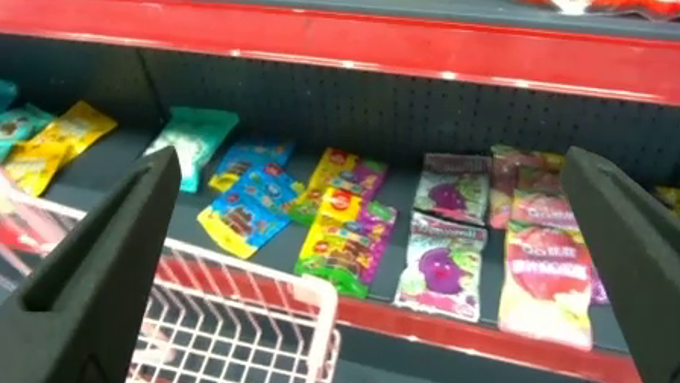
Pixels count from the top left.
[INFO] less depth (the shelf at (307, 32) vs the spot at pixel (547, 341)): the shelf at (307, 32)
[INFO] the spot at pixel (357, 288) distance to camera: 669 mm
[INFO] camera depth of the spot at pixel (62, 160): 923 mm
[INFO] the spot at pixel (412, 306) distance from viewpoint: 646 mm
